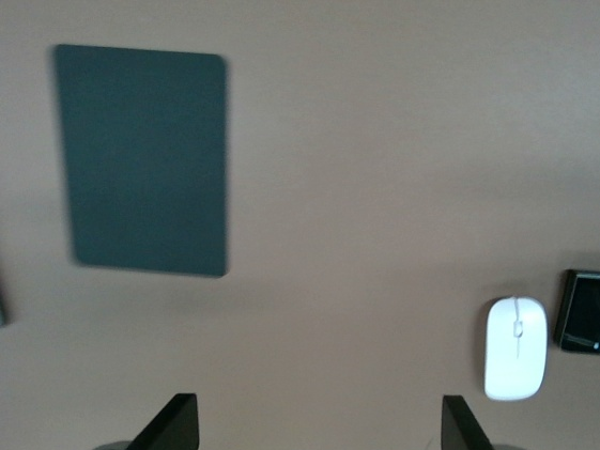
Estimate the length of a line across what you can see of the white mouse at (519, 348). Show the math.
True span ~ 5.7 cm
Edges: (485, 347), (545, 350)
Span in pixels = sqrt((545 - 485)**2 + (350 - 347)**2) = 60 px
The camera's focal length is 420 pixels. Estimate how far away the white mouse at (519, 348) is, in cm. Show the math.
Distance from the camera = focal length * true span / span in pixels = 420 * 5.7 / 60 = 39.9 cm
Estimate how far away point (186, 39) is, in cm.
36.3
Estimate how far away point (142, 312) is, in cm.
43.3
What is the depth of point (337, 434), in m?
0.463
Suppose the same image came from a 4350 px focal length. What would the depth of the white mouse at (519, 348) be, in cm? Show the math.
Distance from the camera = focal length * true span / span in pixels = 4350 * 5.7 / 60 = 413.2 cm
